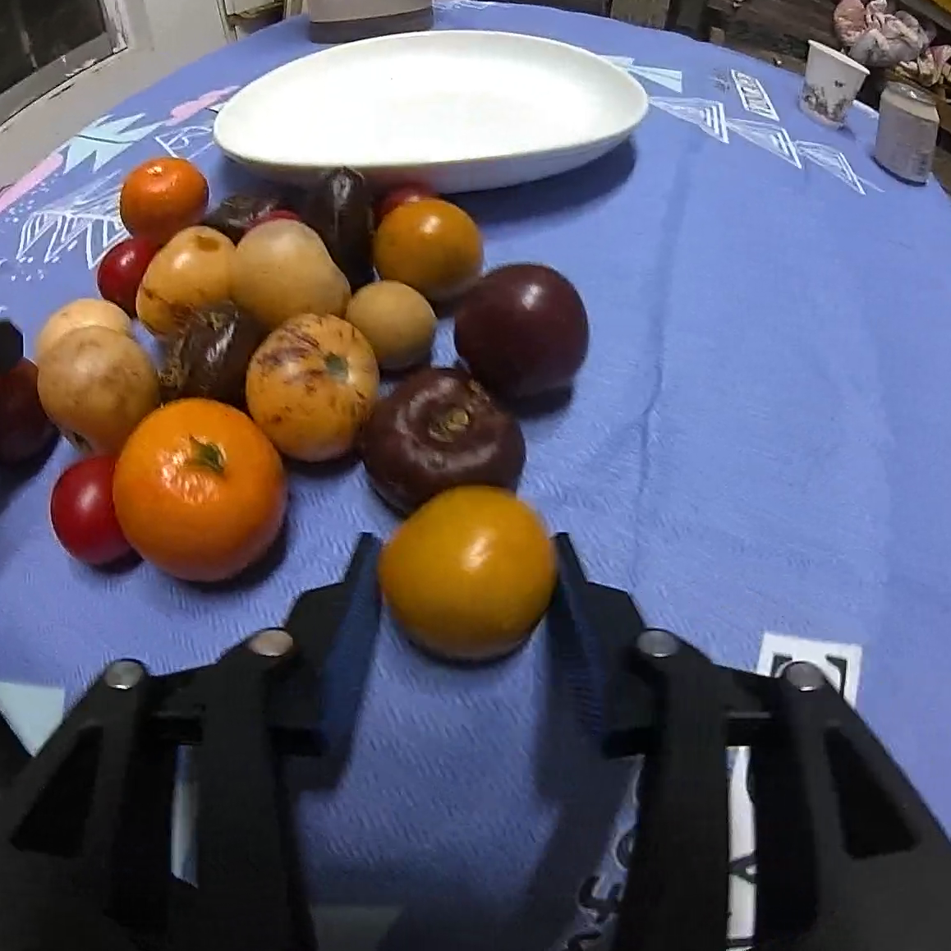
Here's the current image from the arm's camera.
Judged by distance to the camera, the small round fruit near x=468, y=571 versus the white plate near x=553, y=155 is closer.
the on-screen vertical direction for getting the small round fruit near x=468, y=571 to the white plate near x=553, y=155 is up
